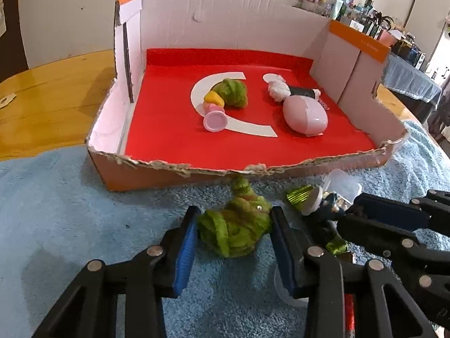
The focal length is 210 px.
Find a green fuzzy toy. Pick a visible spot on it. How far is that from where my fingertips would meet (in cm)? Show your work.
Where the fingertips would meet: pixel (234, 213), depth ≈ 13.1 cm
Green fuzzy toy: pixel (232, 90), depth ≈ 19.9 cm
Forward = object depth − fingertip depth = 19.9 − 13.1 = 6.8 cm
Right of the fingertips ≈ -0.2 cm
Down from the fingertips ≈ -10.1 cm
Straight-line distance = √(forward² + right² + down²) = √(6.8² + (-0.2)² + (-10.1)²) = 12.2 cm
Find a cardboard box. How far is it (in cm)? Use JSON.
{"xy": [179, 172], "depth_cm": 10.5}
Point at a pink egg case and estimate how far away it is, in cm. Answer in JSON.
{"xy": [304, 117], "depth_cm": 19.0}
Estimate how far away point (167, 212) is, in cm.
13.2
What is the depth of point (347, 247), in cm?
13.3
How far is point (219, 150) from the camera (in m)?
0.171
